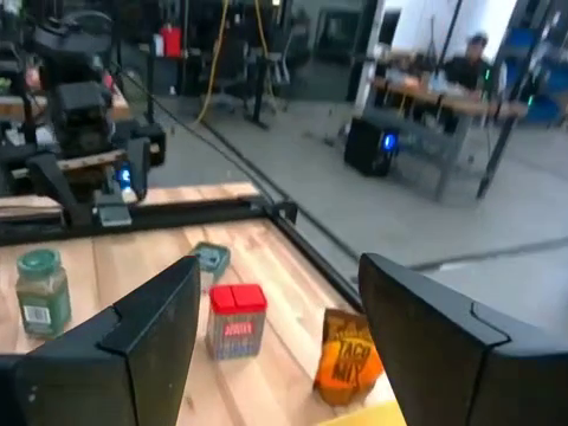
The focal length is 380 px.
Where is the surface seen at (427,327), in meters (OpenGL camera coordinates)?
(0.029, -0.023, -0.080)

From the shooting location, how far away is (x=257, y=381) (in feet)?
1.474

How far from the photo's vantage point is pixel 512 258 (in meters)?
2.700

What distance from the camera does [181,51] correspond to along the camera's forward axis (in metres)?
3.943

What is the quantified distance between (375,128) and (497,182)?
4.867 feet

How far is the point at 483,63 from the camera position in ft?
11.331

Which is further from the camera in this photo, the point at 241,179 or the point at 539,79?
the point at 539,79

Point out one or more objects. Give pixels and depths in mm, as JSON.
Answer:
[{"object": "sachet", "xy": [346, 354], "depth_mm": 416}]

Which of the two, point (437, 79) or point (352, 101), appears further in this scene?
point (352, 101)

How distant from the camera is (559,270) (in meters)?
2.649

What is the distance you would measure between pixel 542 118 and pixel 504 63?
2.673 meters

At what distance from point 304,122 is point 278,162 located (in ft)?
5.569

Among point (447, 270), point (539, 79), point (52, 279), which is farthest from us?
point (539, 79)

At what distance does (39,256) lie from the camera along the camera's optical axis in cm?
41.6

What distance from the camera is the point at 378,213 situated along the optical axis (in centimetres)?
301.5

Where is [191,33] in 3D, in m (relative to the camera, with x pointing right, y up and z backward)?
(-1.052, 2.029, -4.253)

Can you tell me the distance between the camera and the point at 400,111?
3.734 metres

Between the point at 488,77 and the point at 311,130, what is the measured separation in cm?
206.9
